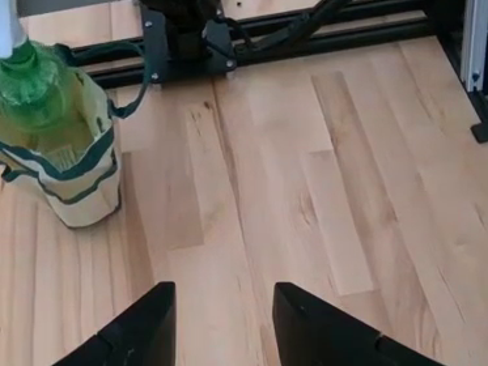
(1) If I wanted my jaws lined up with the bag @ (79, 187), how far would I slide sideways?
[A] right by 127 millimeters
[B] left by 127 millimeters
Solution: B
(2) Say the depth of the bag.
[A] 123 millimeters
[B] 234 millimeters
[C] 445 millimeters
[D] 849 millimeters
Solution: C
